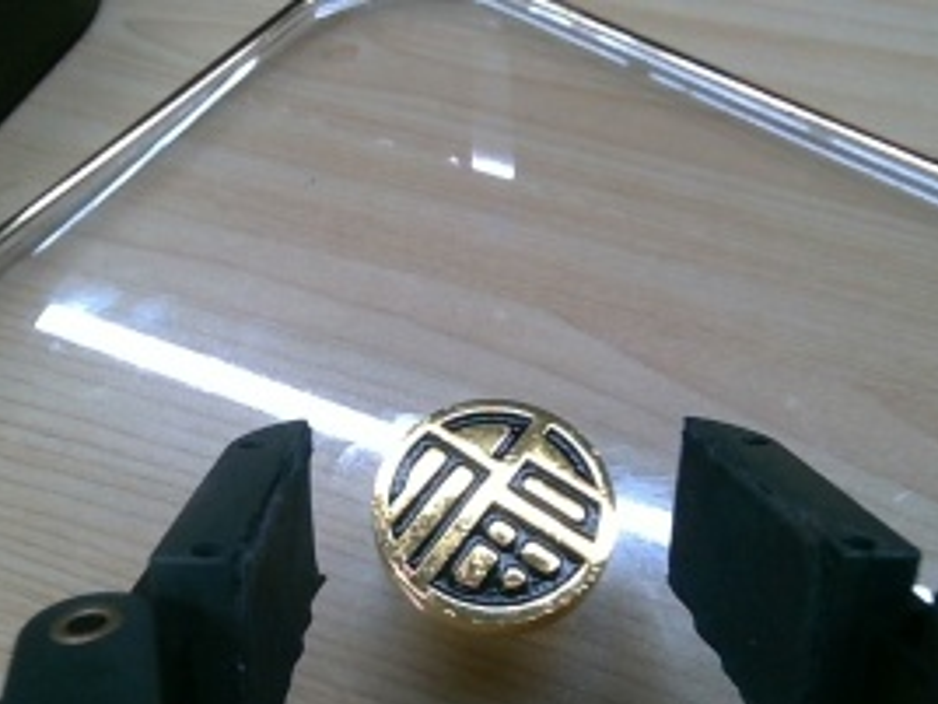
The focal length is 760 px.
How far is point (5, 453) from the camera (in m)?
0.14
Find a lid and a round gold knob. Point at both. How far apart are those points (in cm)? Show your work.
Lid: at (810, 134), depth ≈ 17.2 cm
Round gold knob: at (495, 513), depth ≈ 11.2 cm
Difference across the image ≈ 11.0 cm
Depth difference = 17.2 − 11.2 = 6.0 cm
Distance = √(difference across the image² + depth difference²) = √(11.0² + 6.0²) = 12.5 cm
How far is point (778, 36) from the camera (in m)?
0.19
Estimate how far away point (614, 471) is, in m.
0.14
